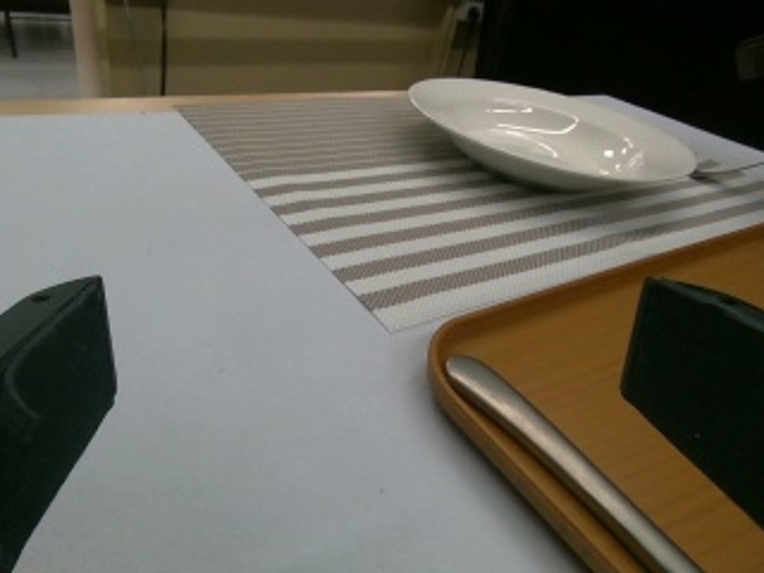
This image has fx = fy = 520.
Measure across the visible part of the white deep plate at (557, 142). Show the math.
True size ~ 18.6 cm
Opposite edges: (415, 106), (686, 174)
Apparent size = sqrt((686 - 415)**2 + (174 - 106)**2) = 279 px
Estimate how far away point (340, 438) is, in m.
0.172
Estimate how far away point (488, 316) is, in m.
0.217
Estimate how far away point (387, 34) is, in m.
1.759
